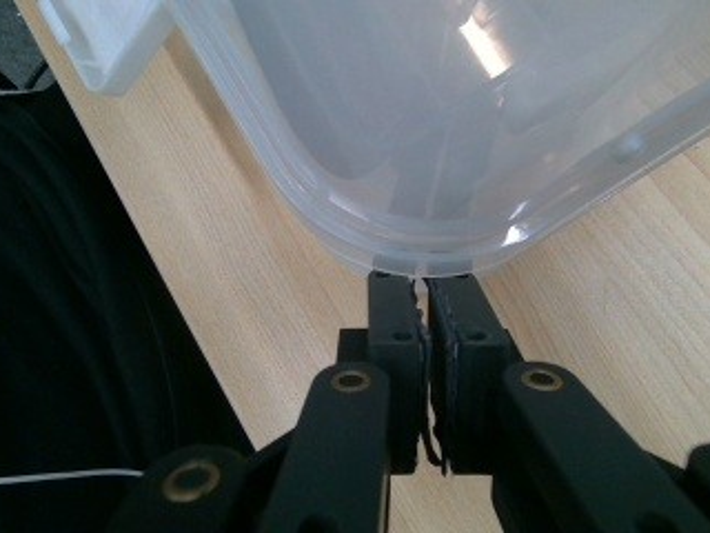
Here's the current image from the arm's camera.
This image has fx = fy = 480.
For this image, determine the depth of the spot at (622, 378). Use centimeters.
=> approximately 19.6 cm
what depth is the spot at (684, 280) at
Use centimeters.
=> approximately 19.8 cm
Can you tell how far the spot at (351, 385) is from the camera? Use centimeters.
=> approximately 7.2 cm
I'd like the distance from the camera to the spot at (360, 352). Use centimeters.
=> approximately 8.9 cm
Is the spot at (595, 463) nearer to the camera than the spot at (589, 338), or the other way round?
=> the spot at (595, 463)
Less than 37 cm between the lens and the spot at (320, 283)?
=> yes
